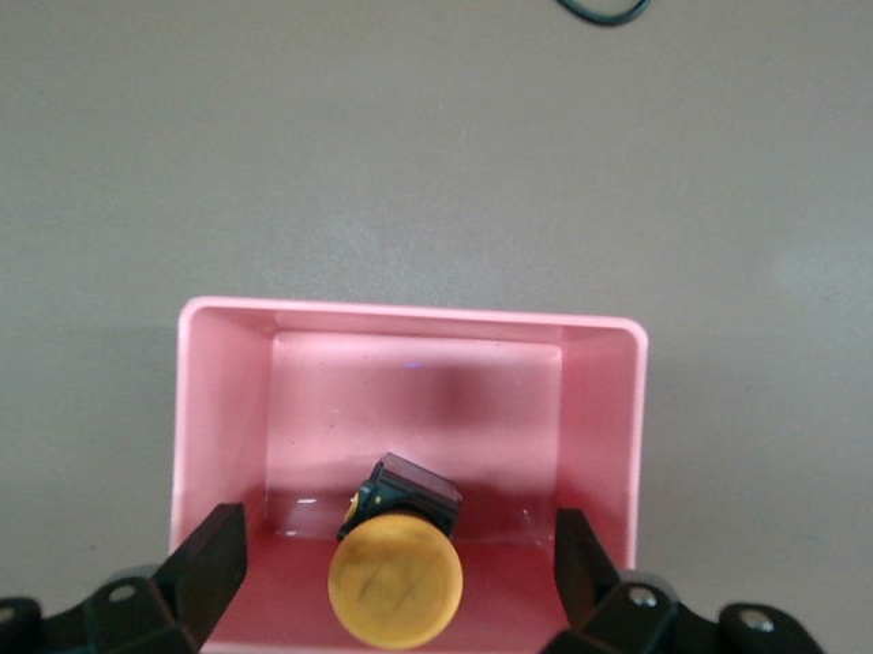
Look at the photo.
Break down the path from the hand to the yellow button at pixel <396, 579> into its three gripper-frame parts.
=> 0.2 cm to the left / 0.9 cm down / 1.6 cm back
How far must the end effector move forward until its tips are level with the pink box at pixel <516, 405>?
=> 7.0 cm
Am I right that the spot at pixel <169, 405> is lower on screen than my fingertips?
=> no
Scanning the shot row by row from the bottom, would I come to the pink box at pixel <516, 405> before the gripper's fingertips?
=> no
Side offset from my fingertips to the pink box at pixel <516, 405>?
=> 4.5 cm to the right
